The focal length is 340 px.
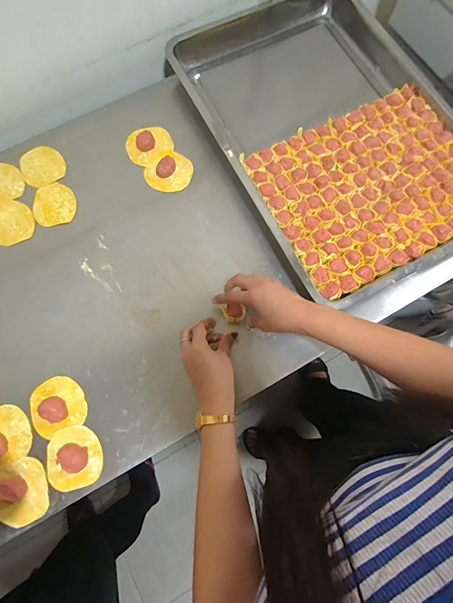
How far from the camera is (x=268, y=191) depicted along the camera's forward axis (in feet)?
1.861

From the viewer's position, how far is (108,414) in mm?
504

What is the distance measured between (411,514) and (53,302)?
53.5 cm

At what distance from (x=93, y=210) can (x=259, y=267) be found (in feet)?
1.001

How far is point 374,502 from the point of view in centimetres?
21.5

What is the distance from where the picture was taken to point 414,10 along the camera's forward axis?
0.694m

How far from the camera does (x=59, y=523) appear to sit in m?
1.142

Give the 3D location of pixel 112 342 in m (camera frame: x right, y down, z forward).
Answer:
(-0.178, 0.064, 0.529)

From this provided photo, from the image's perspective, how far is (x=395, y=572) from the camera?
0.174 metres

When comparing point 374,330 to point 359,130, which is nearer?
point 374,330

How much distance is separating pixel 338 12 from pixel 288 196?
431 millimetres

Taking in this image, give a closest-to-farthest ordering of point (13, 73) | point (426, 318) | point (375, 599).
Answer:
point (375, 599)
point (13, 73)
point (426, 318)

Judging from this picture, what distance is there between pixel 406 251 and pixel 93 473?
573 millimetres

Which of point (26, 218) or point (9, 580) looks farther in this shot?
point (9, 580)

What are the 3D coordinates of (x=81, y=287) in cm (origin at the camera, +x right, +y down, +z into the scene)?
(-23.6, -2.2, 55.1)

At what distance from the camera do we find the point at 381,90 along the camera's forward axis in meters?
0.652

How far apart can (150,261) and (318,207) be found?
0.954ft

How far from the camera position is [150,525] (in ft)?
3.824

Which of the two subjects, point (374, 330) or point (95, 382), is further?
point (95, 382)

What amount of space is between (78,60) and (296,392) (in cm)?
110.6

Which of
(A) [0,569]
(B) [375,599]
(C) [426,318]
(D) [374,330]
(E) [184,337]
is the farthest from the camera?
(C) [426,318]

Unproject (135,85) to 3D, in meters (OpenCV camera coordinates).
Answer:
(-0.184, -0.437, 0.685)

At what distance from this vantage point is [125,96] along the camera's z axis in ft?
2.147
